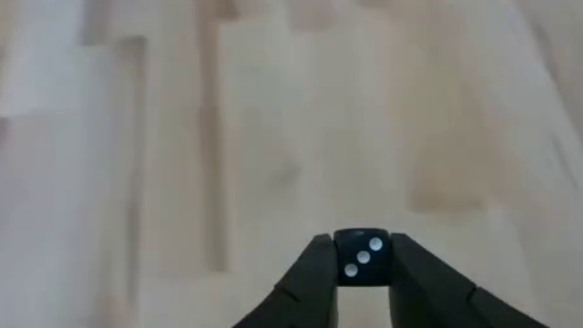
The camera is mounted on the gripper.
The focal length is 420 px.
<question>depth from camera for point column 14, row 145
Reply in plain English.</question>
<answer>The camera sees point column 14, row 145 at a depth of 0.240 m.</answer>
<question>Please report the distance between the lens and the small black die near column 363, row 255. Reply in plain English.</question>
<answer>The small black die near column 363, row 255 appears at a camera distance of 0.096 m.</answer>
<question>the depth at point column 171, row 302? Reply in plain English.</question>
<answer>Seen from the camera, point column 171, row 302 lies at a depth of 0.188 m.</answer>
<question>I want to know how far point column 232, row 248 is from the camera. Reply in plain English.</question>
<answer>The camera is separated from point column 232, row 248 by 0.195 m.</answer>
<question>Report the depth value at point column 461, row 233. Reply in plain English.</question>
<answer>From the viewpoint of this photo, point column 461, row 233 is 0.182 m away.</answer>
<question>Say which is nearer to the lens: point column 32, row 221 or point column 403, row 275. Reply in plain English.</question>
<answer>Of point column 403, row 275 and point column 32, row 221, the one nearer the lens is point column 403, row 275.</answer>
<question>Please estimate how far the small black die near column 363, row 255 lies from point column 232, row 248. Reply in plain English.</question>
<answer>Going straight from the small black die near column 363, row 255 to point column 232, row 248 covers 0.110 m.</answer>
